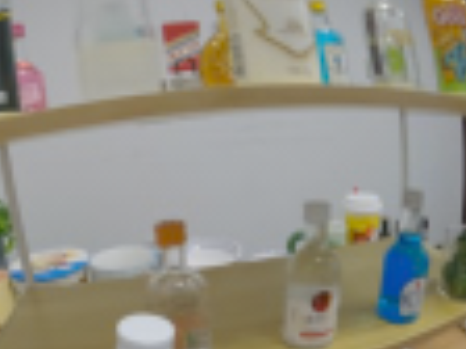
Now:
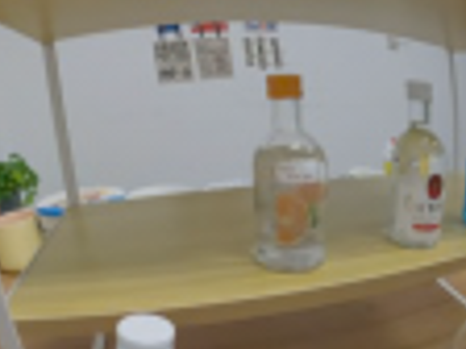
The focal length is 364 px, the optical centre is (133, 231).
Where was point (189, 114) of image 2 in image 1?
[167, 154]
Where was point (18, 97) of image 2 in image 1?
hidden
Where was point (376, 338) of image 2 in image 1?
out of view
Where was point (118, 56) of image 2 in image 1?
hidden
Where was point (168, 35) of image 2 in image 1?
hidden
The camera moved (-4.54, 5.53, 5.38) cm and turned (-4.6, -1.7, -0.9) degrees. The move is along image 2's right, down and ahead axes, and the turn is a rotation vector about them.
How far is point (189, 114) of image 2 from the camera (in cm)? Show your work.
Match in image 1: (167, 154)
Lens distortion: too large to triangulate
Depth: about 187.1 cm
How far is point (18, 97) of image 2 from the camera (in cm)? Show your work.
Match in image 1: hidden, so can't triangulate
Depth: about 185.9 cm
